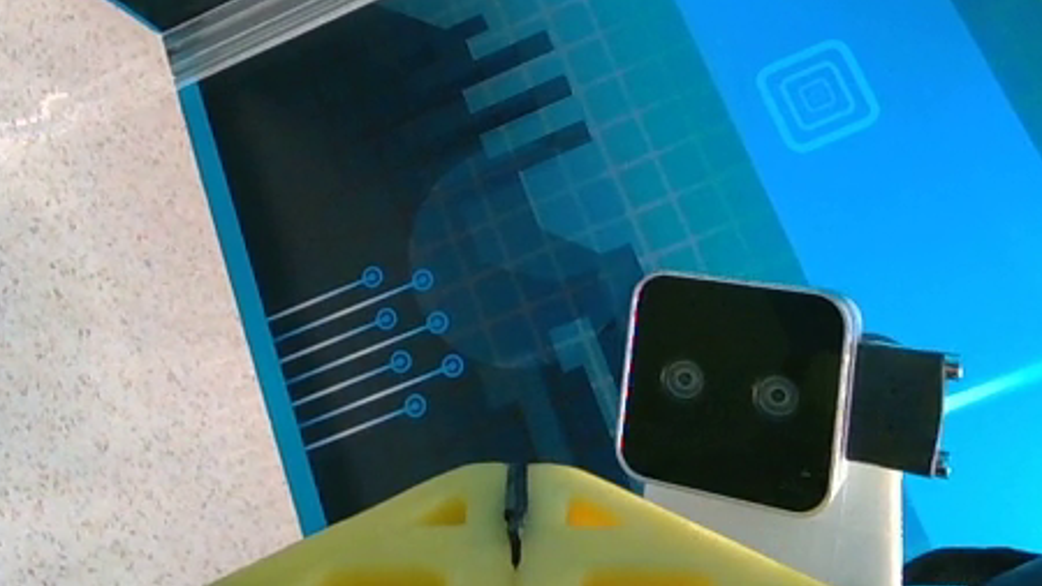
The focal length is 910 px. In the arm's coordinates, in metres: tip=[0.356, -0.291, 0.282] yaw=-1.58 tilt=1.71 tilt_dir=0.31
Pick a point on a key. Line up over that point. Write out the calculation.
Key: at (512, 513)
Going straight down, the gripper lands: below the picture
Error right in the picture ~ -0.007 m
Error up in the picture ~ -0.014 m (measured parallel to the ground, though from here the point appears above the landing spot)
Picture right, in the arm's axes = (cos(yaw), sin(yaw)) = (cos(-1.58), sin(-1.58)) = (-0.009, -1.000)
Picture up, in the arm's axes = (-sin(yaw), cos(yaw)) = (1.000, -0.009)
Move = error right * picture right + error up * picture up = -0.007 * (-0.009, -1.000) + (-0.014) * (1.000, -0.009) = (-0.014, 0.007) m
Goal = tip + move = (0.356, -0.291) + (-0.014, 0.007) = (0.342, -0.284) m
Distance to move = sqrt((-0.014)**2 + 0.007**2) = 0.016 m
Already lined up (within 0.02 m)? 0.016 < 0.02, so yes
